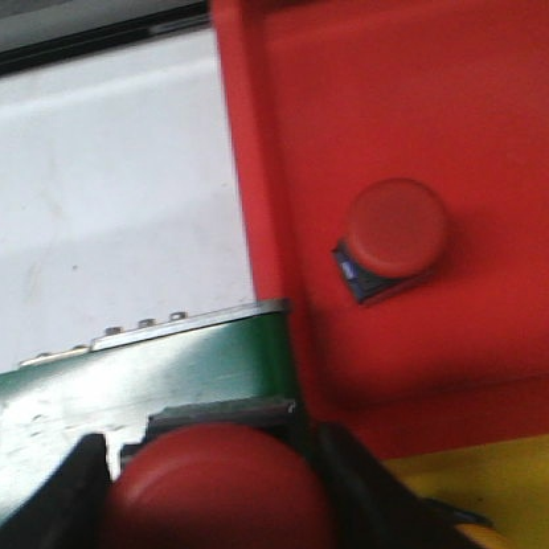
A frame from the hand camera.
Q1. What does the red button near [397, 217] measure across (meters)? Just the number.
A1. 0.035

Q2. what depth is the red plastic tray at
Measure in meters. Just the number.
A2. 0.322

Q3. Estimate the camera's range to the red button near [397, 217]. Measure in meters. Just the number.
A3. 0.243

